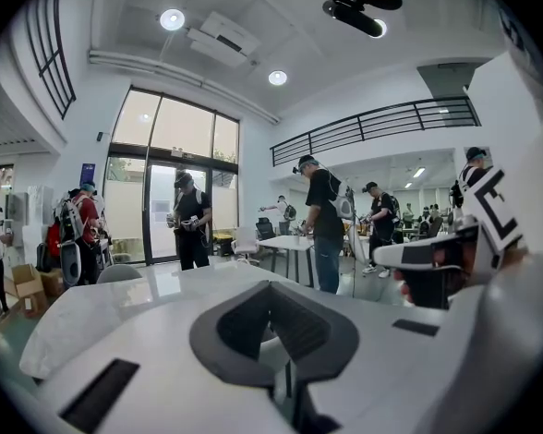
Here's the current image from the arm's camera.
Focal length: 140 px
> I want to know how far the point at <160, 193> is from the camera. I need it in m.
2.746
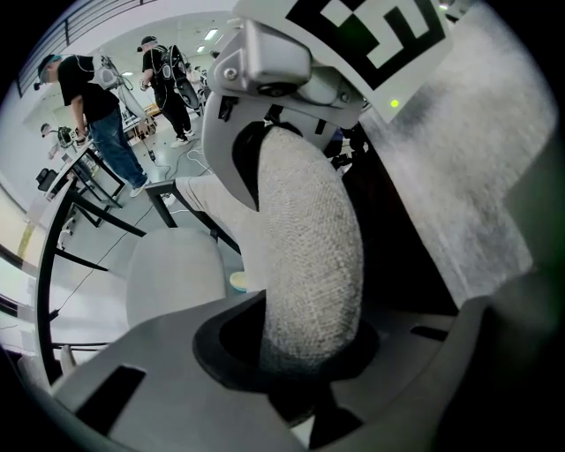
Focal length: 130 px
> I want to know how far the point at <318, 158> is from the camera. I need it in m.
0.076
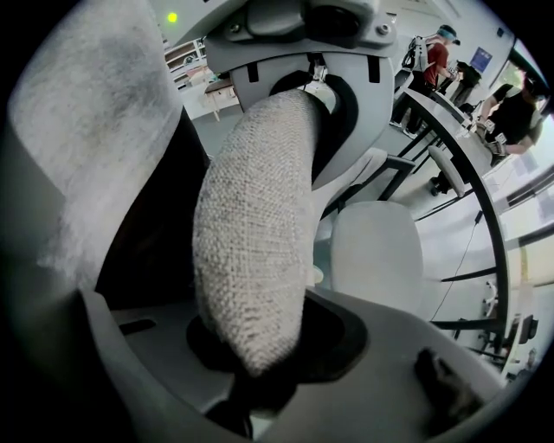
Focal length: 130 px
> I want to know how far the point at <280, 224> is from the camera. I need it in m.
0.066
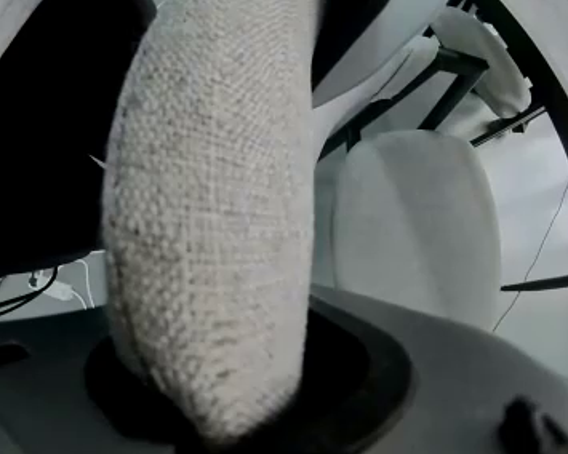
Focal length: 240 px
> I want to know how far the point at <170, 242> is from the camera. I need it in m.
0.053
